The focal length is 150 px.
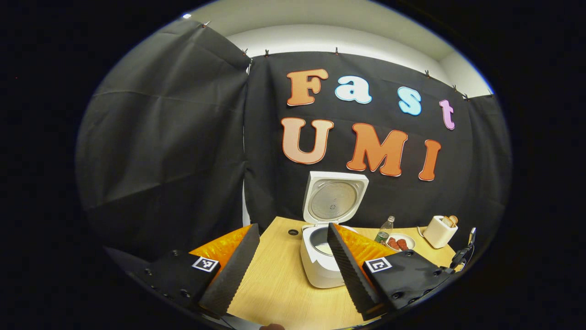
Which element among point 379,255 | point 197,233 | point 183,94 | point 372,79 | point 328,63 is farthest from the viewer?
point 328,63

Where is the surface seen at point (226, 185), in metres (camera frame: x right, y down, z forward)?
(-0.421, 0.134, 0.850)

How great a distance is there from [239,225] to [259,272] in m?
0.675

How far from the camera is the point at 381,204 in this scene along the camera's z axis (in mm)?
785

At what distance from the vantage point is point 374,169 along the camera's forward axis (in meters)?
0.772

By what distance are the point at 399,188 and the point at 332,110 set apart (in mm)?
697

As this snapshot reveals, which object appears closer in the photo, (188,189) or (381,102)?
(188,189)

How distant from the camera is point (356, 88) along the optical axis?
73.5 centimetres

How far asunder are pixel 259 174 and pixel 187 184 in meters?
0.518

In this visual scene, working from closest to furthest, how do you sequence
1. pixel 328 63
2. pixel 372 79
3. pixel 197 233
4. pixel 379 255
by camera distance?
pixel 379 255, pixel 197 233, pixel 372 79, pixel 328 63

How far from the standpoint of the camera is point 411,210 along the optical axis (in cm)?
72.6

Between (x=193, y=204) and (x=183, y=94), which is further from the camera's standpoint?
(x=193, y=204)

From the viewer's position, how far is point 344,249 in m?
0.092

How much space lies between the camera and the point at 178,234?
472mm

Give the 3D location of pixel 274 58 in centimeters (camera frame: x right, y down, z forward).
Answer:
(-14.5, -95.6, 83.1)

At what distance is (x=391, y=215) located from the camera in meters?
0.771

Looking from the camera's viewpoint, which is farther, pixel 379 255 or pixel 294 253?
pixel 294 253

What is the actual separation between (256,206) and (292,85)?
1018 millimetres

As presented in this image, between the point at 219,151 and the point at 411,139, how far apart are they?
3.862ft

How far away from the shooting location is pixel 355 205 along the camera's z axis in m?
0.532

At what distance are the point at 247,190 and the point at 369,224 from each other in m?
0.905

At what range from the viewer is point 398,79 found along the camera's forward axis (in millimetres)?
631

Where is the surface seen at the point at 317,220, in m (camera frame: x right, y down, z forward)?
(0.094, 0.239, 0.537)
